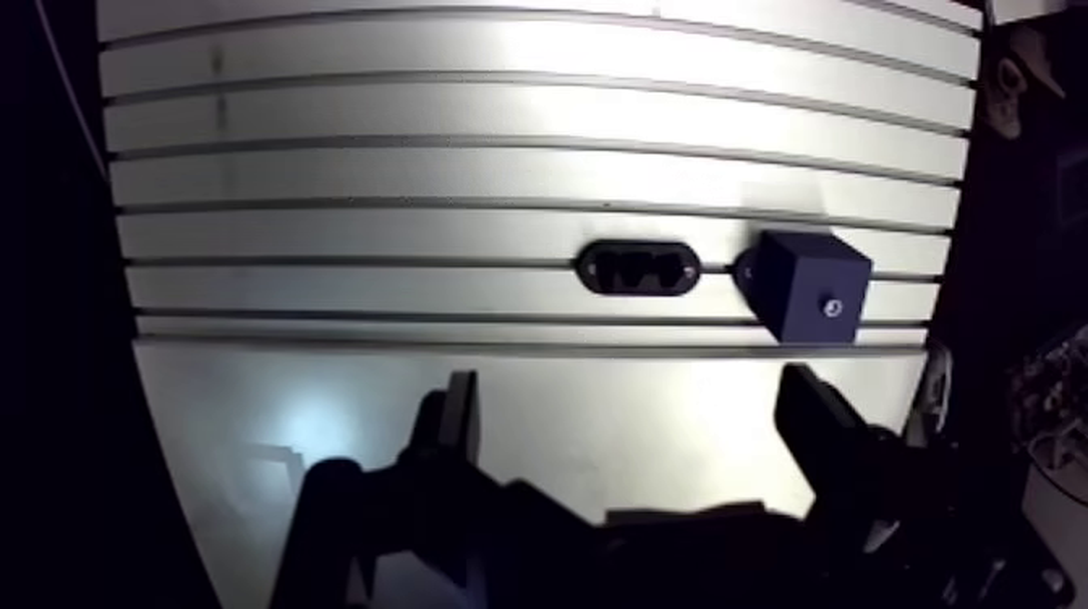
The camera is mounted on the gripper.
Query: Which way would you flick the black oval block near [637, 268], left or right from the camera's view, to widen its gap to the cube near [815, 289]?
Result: left
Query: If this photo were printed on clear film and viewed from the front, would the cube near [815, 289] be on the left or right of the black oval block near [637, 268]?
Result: right
